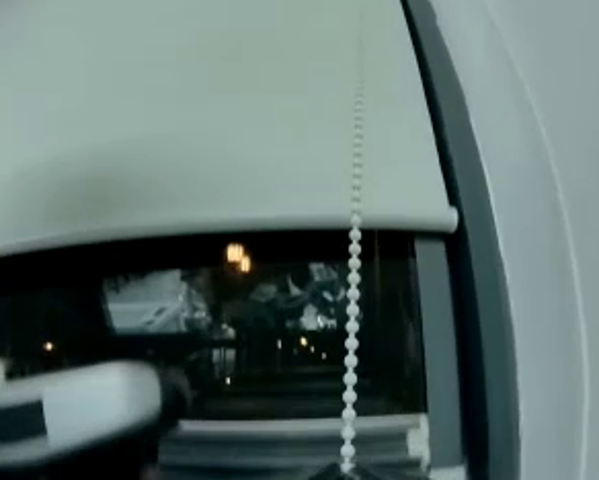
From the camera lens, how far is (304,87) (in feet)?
1.126

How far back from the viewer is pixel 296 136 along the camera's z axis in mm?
314

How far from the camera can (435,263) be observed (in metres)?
0.260

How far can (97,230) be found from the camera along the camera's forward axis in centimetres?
28.9

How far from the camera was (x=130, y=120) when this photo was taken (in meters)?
0.343

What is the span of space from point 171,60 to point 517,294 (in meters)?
0.463

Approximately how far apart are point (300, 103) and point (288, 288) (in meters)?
0.197

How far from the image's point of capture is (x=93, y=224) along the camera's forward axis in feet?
0.956

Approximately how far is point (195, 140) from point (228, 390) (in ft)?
0.806

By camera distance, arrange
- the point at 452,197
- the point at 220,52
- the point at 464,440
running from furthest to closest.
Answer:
the point at 220,52 > the point at 452,197 > the point at 464,440

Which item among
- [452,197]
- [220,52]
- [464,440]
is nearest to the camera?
[464,440]

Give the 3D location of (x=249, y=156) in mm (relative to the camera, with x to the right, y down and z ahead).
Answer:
(-49, -81, 307)

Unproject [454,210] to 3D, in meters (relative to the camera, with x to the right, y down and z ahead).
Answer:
(0.138, -0.032, 0.264)

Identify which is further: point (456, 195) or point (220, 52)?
point (220, 52)

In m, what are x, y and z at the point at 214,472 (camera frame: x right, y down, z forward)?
(-0.080, 0.193, 0.215)

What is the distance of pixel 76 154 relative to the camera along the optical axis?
0.333 m

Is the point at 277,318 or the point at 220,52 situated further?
the point at 220,52

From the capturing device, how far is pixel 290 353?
25.4 cm

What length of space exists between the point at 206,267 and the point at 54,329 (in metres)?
0.185

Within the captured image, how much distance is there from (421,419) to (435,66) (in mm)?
378

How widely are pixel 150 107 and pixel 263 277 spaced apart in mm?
242

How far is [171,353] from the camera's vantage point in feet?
0.856
